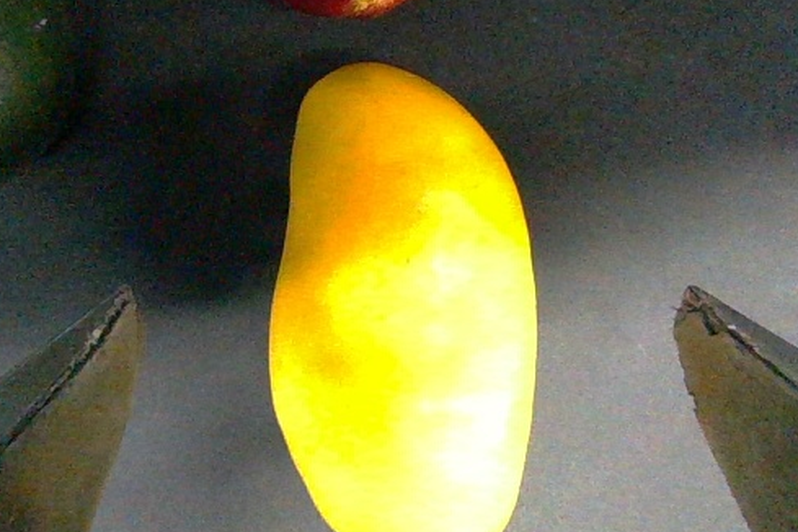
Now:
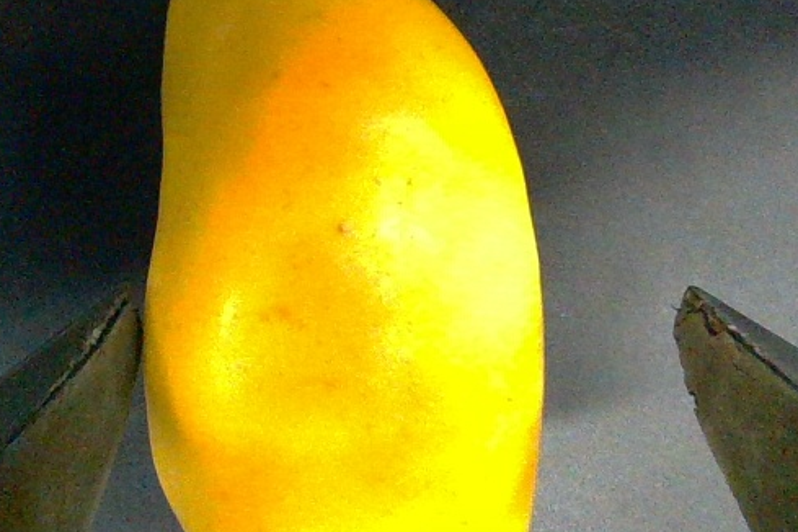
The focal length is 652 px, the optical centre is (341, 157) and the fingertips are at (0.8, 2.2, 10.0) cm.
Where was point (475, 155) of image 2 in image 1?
[495, 222]
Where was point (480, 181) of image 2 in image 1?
[498, 239]
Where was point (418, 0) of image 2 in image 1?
[463, 119]
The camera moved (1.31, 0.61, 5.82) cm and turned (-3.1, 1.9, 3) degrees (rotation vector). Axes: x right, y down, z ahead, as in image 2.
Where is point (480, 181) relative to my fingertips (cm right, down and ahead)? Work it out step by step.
Same point in image 1: (498, 239)
Lens distortion: small, but the shift is too small to rely on once the turn is undone
Estimated depth: about 8.5 cm
Right of the camera = (x - centre x) * depth / focal length = (480 - 341) * 8.5 / 652 = 1.8 cm
Down from the camera = (y - centre y) * depth / focal length = (181 - 157) * 8.5 / 652 = 0.3 cm
Offset = (right, down, depth) - fingertips = (1.8, 0.3, 8.5) - (0.8, 2.2, 10.0) = (1.0, -1.9, -1.5) cm
Would the fingertips close on that exact spot? no
